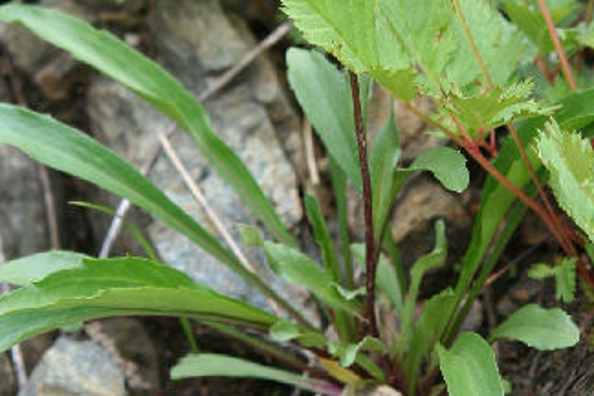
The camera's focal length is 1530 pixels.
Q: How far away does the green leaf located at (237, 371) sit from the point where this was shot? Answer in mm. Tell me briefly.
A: Estimated at 408 millimetres.
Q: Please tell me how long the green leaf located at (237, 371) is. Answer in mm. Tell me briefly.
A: It measures roughly 38 millimetres.
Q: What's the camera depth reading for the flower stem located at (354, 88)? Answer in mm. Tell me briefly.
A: Approximately 363 millimetres.
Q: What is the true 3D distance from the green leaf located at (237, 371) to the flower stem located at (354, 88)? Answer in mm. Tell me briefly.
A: My estimate is 95 millimetres.
